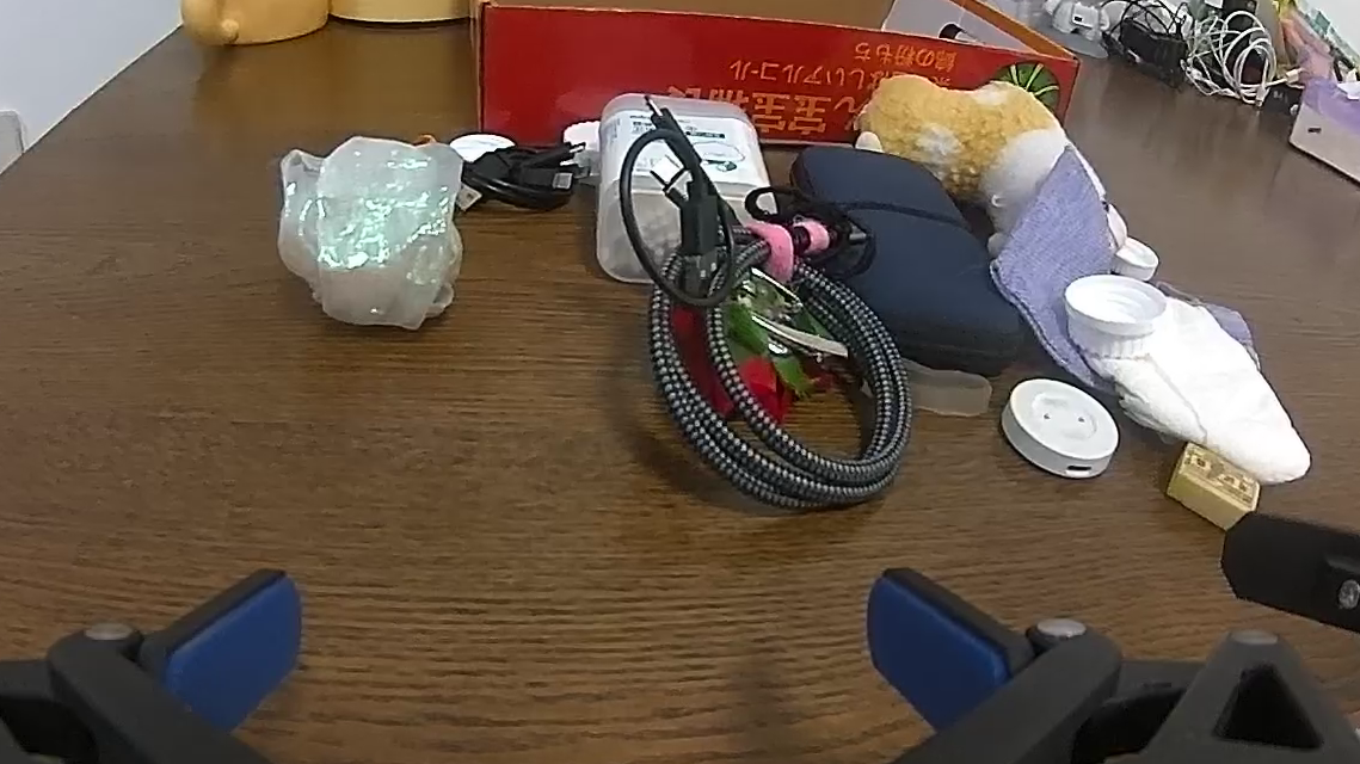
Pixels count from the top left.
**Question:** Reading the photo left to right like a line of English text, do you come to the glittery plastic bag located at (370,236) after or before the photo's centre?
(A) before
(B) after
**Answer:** (A) before

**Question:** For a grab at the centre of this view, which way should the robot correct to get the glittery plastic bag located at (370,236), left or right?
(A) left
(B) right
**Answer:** (A) left

